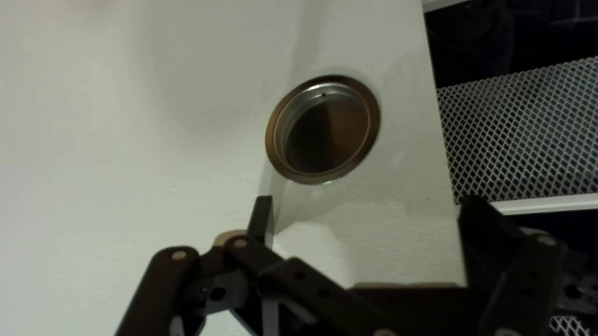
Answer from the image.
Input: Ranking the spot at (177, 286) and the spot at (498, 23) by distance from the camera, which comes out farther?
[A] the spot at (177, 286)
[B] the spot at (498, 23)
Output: B
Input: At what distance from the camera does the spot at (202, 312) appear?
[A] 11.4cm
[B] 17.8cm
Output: A
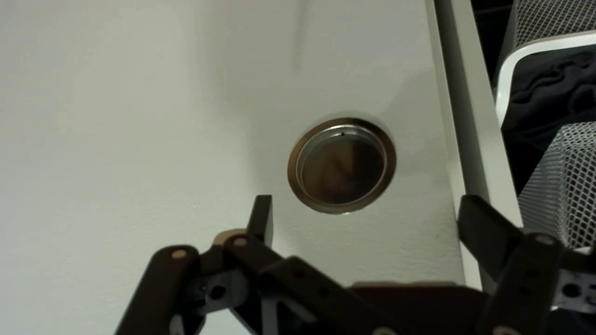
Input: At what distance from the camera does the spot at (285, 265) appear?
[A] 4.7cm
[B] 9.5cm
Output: B
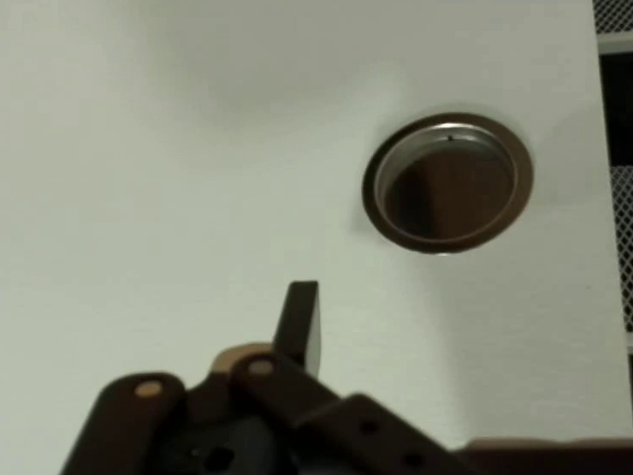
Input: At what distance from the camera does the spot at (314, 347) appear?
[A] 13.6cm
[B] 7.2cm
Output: A
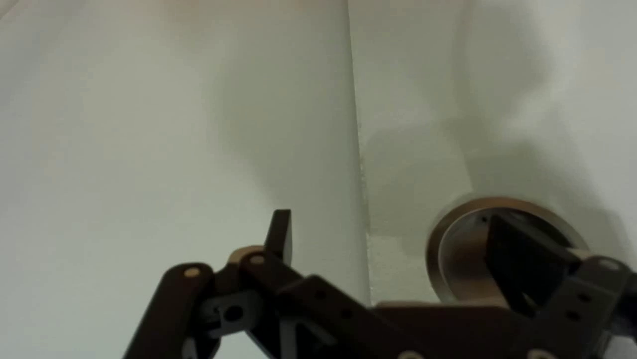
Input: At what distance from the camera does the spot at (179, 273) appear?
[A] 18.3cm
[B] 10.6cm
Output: B
